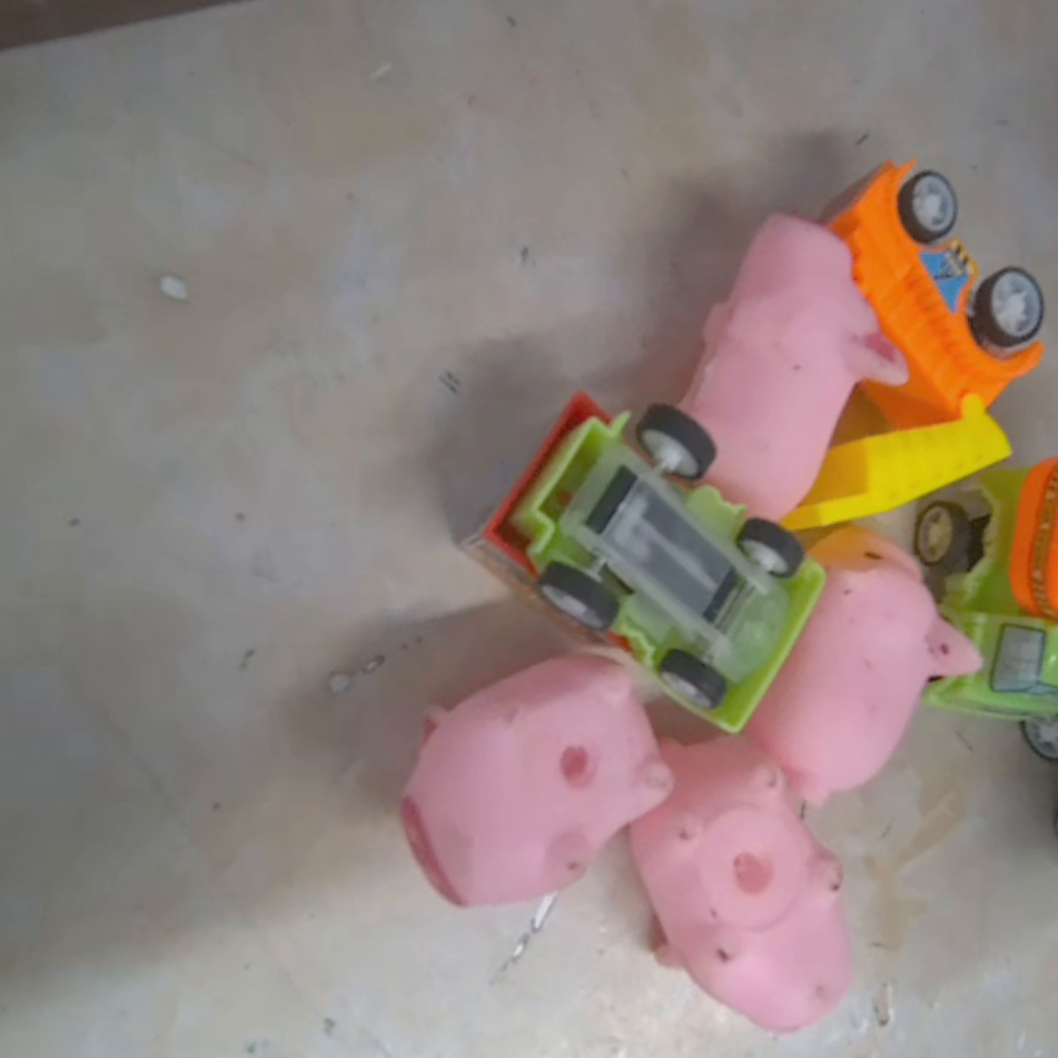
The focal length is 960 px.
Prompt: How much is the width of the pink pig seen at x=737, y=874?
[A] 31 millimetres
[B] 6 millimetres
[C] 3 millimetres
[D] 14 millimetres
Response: A

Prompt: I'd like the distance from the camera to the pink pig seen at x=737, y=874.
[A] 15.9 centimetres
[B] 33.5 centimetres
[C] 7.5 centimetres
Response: A

